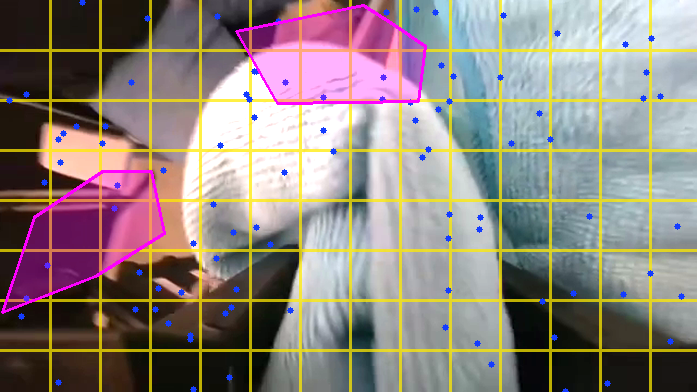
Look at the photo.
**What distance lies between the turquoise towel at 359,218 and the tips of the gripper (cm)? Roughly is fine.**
3 cm

